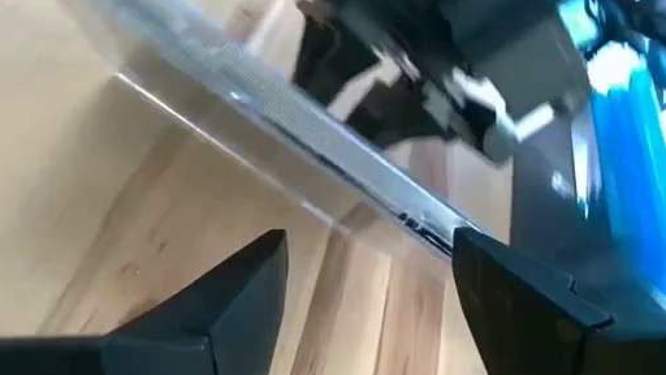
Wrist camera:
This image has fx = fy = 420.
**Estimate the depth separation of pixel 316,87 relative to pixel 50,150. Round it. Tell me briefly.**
Approximately 5 cm.

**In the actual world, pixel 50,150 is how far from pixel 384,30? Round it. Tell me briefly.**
They're about 14 cm apart.

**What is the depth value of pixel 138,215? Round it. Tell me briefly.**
Close to 16 cm.

